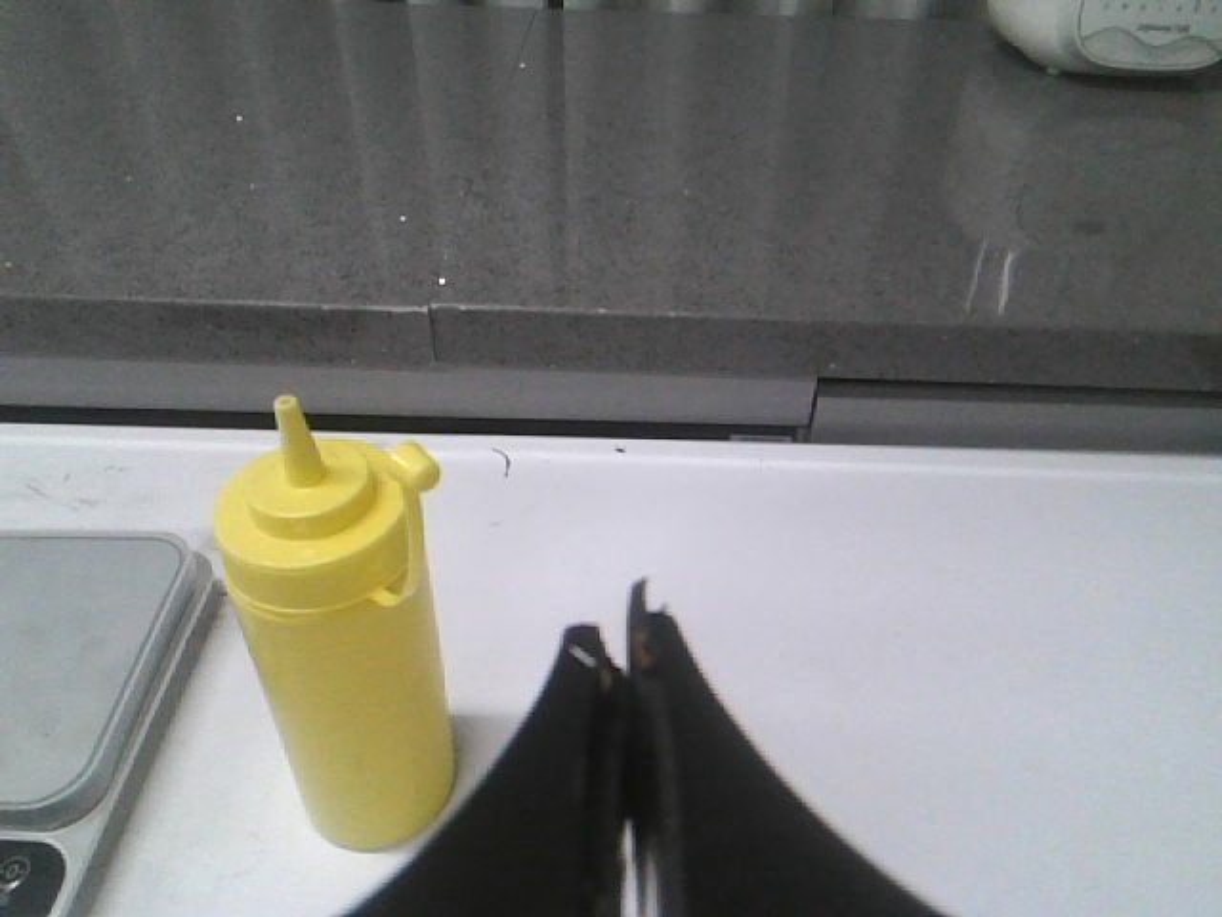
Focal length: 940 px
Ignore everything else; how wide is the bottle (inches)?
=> 2.4
